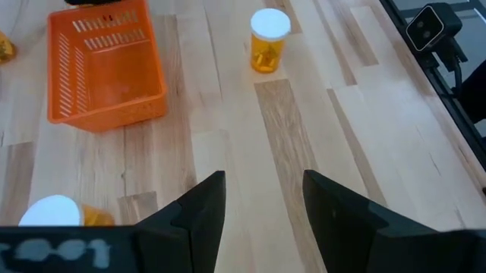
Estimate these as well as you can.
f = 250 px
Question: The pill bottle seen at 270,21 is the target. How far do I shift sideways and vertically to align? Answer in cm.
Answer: Correction is 1.8 centimeters to the right and 8.5 centimeters up.

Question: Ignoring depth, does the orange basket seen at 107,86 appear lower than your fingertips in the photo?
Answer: No.

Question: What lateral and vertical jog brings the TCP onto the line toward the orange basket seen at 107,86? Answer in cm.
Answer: 18.6 centimeters to the left and 1.2 centimeters up in the gripper's frame.

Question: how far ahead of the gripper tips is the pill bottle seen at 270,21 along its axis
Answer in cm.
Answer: 20.4 centimeters in the pointing direction.

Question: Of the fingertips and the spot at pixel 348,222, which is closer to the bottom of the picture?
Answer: The spot at pixel 348,222 is nearer the bottom of the picture than the fingertips.

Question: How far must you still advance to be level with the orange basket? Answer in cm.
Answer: Roughly 21.8 centimeters.

